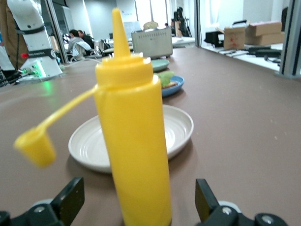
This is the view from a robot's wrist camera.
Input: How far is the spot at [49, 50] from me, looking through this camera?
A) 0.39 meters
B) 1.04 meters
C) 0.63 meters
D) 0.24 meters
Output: B
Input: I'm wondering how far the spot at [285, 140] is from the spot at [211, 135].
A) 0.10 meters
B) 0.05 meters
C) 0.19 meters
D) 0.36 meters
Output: A
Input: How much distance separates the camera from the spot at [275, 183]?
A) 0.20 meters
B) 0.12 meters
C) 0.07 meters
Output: A
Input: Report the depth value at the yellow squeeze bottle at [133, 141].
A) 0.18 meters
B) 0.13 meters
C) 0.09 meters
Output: B
